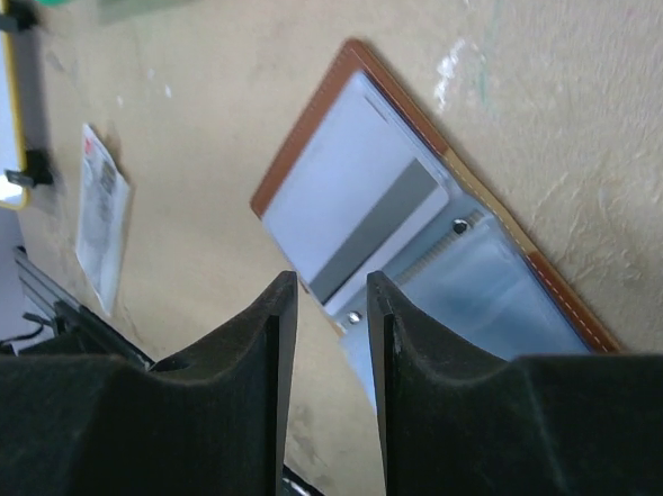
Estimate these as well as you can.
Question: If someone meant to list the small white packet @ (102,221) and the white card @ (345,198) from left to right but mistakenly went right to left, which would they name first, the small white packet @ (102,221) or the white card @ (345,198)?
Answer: the white card

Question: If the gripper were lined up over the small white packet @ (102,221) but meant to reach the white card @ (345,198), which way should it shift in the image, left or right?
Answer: right

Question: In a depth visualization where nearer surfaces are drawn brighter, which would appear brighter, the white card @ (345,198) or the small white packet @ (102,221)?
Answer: the white card

